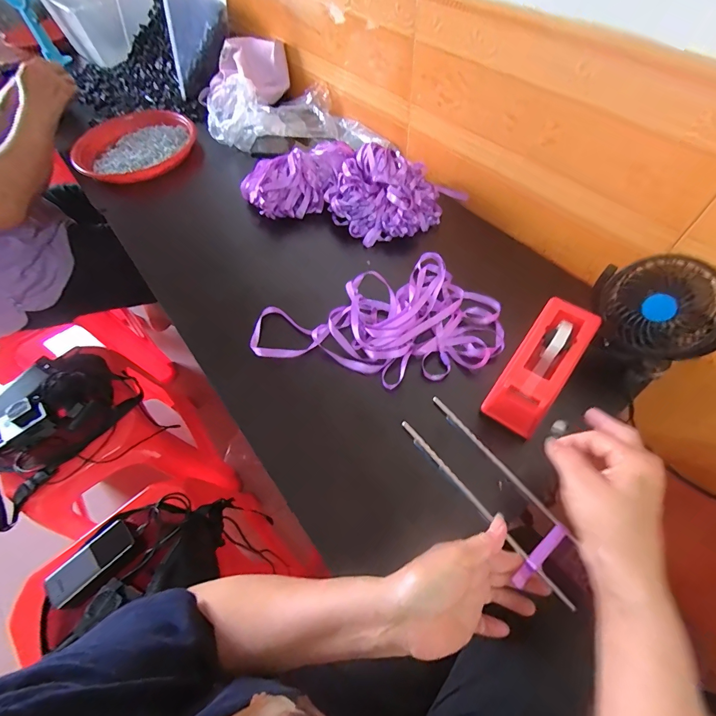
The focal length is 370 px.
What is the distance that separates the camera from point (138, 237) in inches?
29.70

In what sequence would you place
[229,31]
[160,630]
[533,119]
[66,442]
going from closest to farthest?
[160,630] → [533,119] → [66,442] → [229,31]

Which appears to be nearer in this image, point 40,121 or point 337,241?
point 337,241

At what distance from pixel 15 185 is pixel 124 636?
2.722 feet

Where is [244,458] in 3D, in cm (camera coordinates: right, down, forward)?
(-35.6, 31.3, 116.6)

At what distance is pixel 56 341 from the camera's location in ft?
4.808

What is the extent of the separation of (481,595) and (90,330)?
139.9 centimetres

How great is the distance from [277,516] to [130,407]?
0.526 m

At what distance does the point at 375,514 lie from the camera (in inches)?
18.71

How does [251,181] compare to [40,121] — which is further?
[40,121]

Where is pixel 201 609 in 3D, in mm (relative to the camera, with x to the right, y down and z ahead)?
(-147, 235, 350)

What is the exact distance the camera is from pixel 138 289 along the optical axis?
1.069 meters

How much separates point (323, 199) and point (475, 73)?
0.280 metres

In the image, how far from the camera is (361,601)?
0.989 ft

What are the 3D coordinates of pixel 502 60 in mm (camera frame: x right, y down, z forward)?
(187, -385, 483)

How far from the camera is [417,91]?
1.992 ft

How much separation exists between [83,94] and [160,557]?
1.082 metres

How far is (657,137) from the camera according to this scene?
1.318 ft

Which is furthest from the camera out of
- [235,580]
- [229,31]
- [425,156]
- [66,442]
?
[229,31]

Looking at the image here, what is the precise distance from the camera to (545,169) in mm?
517

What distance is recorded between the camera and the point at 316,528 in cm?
46.6

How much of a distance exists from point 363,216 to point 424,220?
0.099 meters

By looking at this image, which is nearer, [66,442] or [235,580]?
[235,580]
